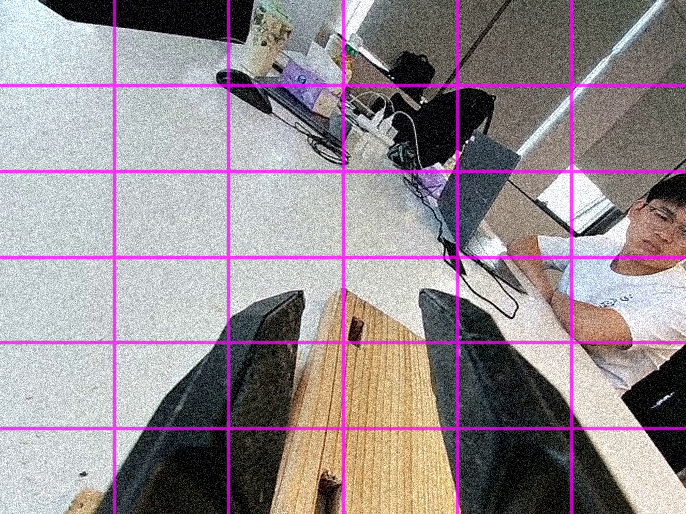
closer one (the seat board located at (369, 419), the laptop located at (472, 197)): the seat board
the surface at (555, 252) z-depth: 112 cm
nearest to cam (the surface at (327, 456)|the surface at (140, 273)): the surface at (327, 456)
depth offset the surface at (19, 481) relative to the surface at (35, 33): -22 cm
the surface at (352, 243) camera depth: 44 cm
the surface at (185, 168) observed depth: 33 cm
